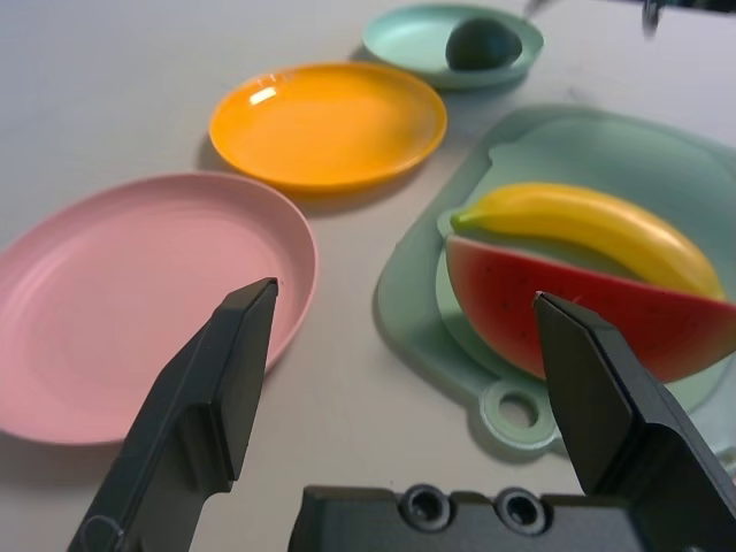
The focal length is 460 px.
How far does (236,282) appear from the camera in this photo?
29.0cm

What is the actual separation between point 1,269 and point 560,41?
59.0 centimetres

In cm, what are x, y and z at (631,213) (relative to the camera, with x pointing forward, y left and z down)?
(28.2, -16.6, -4.1)

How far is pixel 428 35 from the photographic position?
544 mm

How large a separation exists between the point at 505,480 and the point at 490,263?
0.10 m

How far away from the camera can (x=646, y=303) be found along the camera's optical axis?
0.603 feet

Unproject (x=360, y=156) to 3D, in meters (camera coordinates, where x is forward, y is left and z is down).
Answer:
(0.376, 0.006, -0.101)

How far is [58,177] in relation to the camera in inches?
14.75

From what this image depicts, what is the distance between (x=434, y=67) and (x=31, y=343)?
43.6cm

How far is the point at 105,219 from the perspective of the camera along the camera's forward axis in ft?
1.04

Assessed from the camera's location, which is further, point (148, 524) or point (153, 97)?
point (153, 97)

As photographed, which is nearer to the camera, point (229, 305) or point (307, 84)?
point (229, 305)

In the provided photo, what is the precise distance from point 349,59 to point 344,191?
0.24 metres

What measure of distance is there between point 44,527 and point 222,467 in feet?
0.57

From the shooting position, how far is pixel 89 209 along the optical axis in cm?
31.2

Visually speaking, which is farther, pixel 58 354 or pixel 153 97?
pixel 153 97

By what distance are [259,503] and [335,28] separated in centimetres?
56.0

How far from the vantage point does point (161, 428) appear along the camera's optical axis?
2.94 inches

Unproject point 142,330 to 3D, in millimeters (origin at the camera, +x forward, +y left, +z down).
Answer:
(265, 133, 31)

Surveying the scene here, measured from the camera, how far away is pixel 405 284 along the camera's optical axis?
28.5 centimetres

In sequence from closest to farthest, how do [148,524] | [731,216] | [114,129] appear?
1. [148,524]
2. [731,216]
3. [114,129]

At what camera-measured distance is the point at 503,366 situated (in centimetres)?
23.4

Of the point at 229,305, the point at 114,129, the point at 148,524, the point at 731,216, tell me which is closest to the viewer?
the point at 148,524
